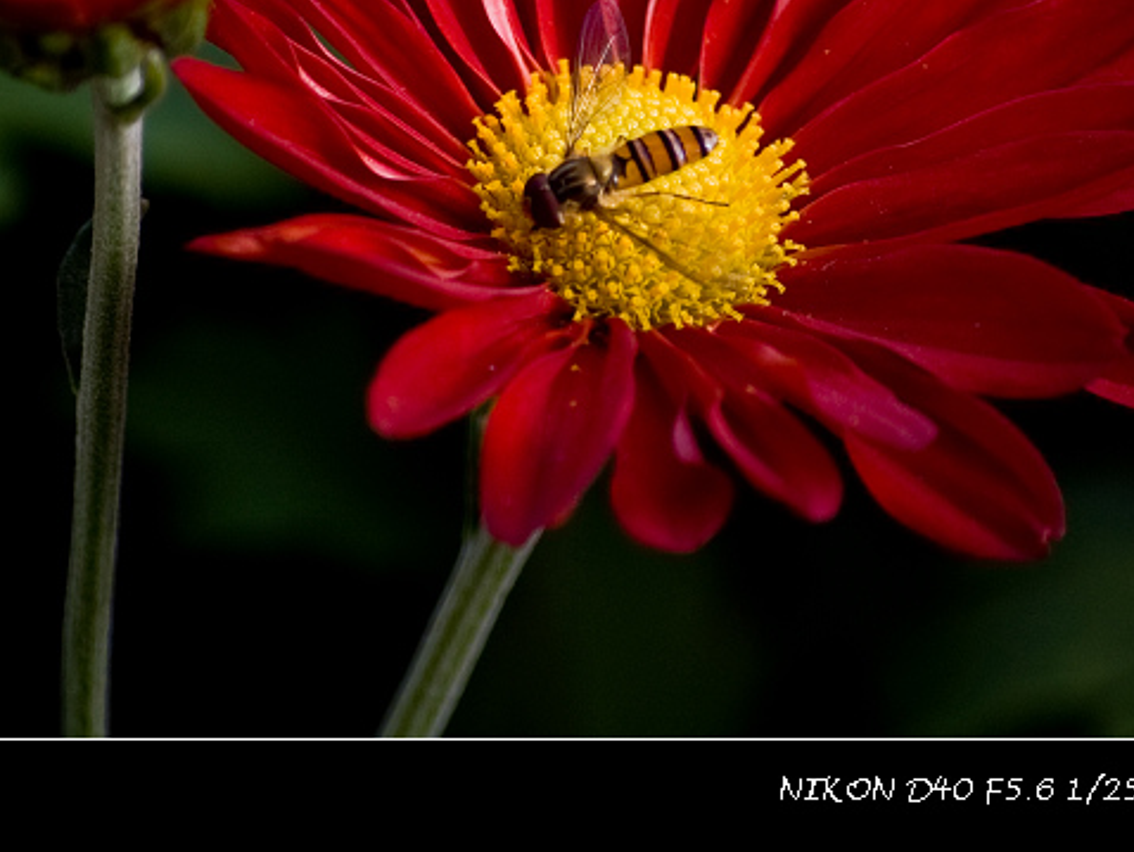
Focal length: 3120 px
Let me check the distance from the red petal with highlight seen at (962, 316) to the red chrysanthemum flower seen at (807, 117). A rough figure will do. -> 2 centimetres
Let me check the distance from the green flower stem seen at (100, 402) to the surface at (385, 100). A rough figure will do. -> 3 centimetres
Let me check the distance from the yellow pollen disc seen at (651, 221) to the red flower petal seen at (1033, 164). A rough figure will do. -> 2 centimetres
